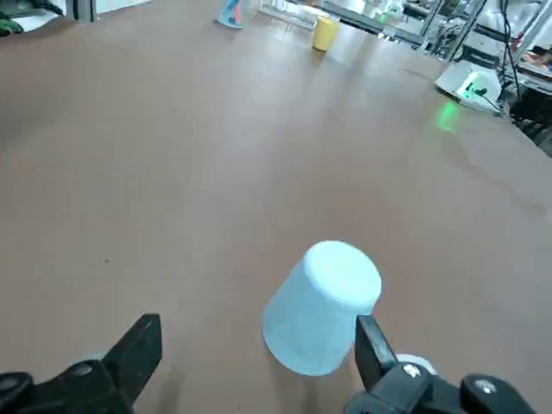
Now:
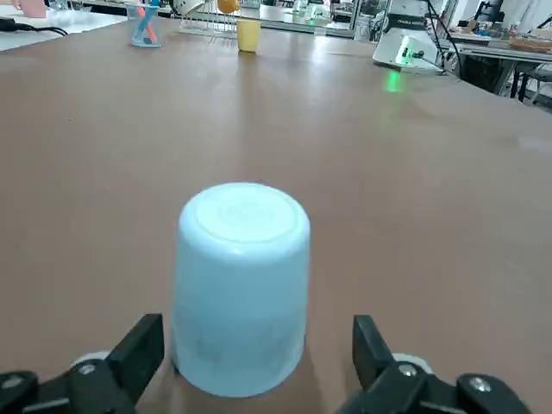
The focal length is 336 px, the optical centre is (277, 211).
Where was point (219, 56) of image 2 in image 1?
[293, 48]
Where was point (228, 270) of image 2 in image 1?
[331, 306]
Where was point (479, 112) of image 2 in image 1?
[521, 170]
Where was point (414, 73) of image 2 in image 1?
[471, 108]
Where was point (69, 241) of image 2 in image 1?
[188, 231]
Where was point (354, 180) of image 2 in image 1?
[398, 222]
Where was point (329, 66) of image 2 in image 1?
[391, 82]
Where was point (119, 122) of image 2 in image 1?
[213, 118]
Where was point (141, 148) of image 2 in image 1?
[232, 151]
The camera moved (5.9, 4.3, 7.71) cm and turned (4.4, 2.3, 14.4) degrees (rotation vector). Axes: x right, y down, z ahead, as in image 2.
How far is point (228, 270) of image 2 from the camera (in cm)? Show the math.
Same point in image 1: (331, 306)
Lens distortion: small
Corrected for the turn = (331, 306) rotated by (-4.4, -2.3, -14.4) degrees = (344, 318)
Disparity in x = 344 - 228 = 116 px
Pixels from centre = 344 - 277 = 67 px
Depth = (focal length * move right - pixels from centre * move ahead) / disparity = (336 * 5.9 - 67 * 7.71) / 116 = (1982.4 - 516.57) / 116 = 1465.83 / 116 = 12.6 cm
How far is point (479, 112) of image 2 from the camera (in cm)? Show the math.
Same point in image 1: (521, 170)
Lens distortion: small
Corrected for the turn = (521, 170) rotated by (-4.4, -2.3, -14.4) degrees = (484, 141)
Disparity in y = 141 - 112 = 29 px
Pixels from centre = 141 - 211 = -70 px
Depth = (focal length * move down - pixels from centre * move ahead) / disparity = (336 * 4.3 - (-70) * 7.71) / 29 = (1444.8 - (-539.7)) / 29 = 1984.5 / 29 = 68.4 cm
